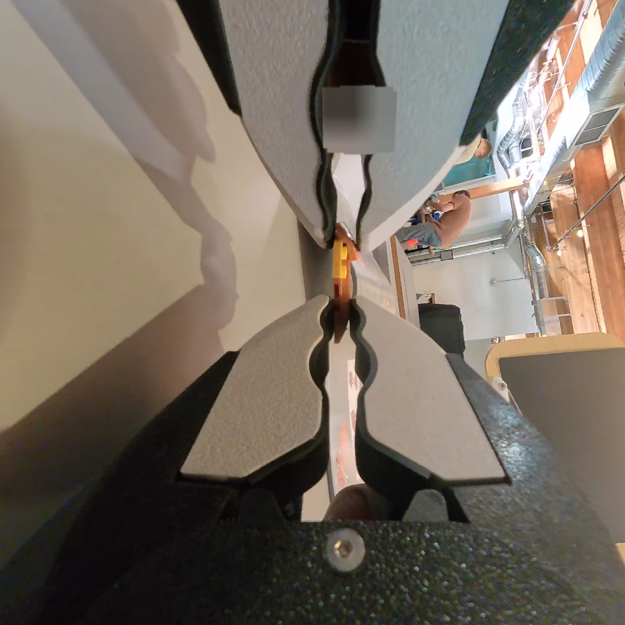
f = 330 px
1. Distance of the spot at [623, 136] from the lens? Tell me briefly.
The distance from the camera to the spot at [623, 136] is 361.6 cm.
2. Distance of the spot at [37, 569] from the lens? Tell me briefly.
The distance from the camera to the spot at [37, 569] is 8.0 cm.
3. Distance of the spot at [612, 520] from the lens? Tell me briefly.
The distance from the camera to the spot at [612, 520] is 43.8 cm.
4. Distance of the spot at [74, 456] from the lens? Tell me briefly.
The distance from the camera to the spot at [74, 456] is 9.1 cm.
